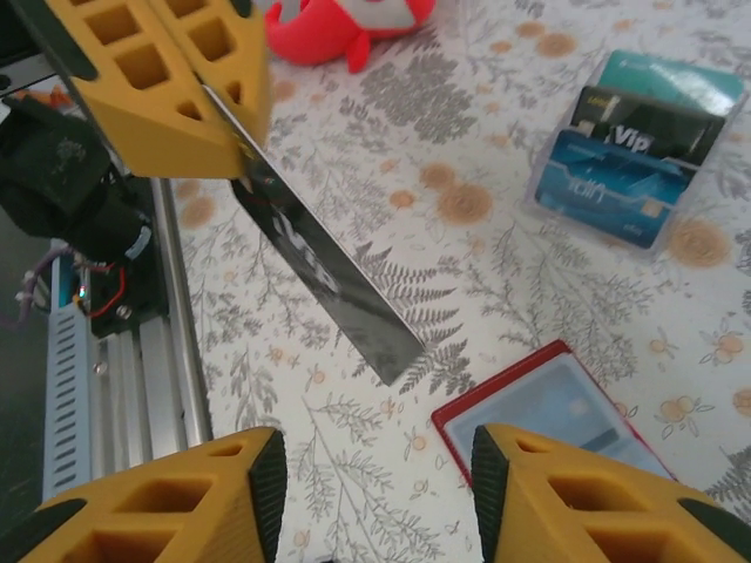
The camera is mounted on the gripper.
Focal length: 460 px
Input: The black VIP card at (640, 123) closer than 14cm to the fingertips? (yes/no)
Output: No.
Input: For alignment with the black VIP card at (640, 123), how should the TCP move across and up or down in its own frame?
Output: 18.8cm to the right, 2.7cm up.
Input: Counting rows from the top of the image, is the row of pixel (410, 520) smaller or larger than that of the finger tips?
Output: Larger.
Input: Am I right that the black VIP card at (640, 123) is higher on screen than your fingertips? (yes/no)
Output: Yes.
